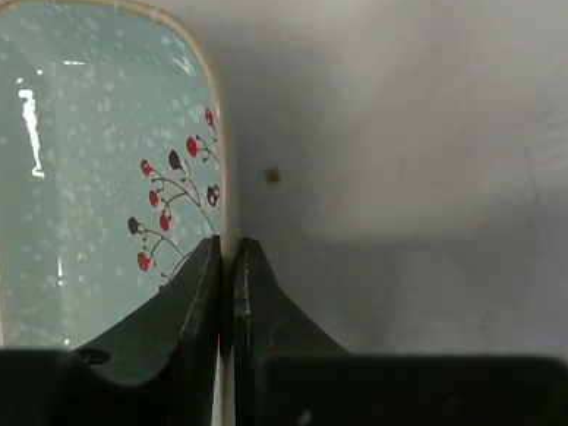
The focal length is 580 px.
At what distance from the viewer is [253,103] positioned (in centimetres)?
17.9

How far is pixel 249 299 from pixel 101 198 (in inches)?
4.35

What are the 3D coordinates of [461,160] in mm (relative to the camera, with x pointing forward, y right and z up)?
(142, 43, 13)

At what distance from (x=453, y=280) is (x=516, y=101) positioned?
0.046 metres

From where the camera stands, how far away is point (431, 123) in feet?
0.476

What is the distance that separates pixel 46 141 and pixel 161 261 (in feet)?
0.220

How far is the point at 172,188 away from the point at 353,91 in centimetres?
6.2

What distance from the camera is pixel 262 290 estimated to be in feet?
0.349

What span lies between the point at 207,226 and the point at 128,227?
0.037 meters

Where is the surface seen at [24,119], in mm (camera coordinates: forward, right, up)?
(201, -94, 34)

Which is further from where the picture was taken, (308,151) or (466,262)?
(308,151)

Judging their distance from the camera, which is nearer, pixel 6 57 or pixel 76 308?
pixel 6 57

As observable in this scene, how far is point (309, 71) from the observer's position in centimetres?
16.6

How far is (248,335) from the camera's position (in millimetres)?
88

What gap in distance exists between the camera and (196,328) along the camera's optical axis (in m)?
0.089

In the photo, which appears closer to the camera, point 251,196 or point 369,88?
point 369,88

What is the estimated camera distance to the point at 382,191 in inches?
6.14

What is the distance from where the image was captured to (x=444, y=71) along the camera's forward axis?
14.1 cm

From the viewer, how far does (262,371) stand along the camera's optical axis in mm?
35

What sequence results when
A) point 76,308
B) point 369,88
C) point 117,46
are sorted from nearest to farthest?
point 369,88 → point 117,46 → point 76,308

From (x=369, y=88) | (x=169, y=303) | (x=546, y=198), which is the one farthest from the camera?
(x=369, y=88)

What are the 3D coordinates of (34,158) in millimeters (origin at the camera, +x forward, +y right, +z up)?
(205, -92, 20)

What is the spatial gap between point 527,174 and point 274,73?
7.9 cm
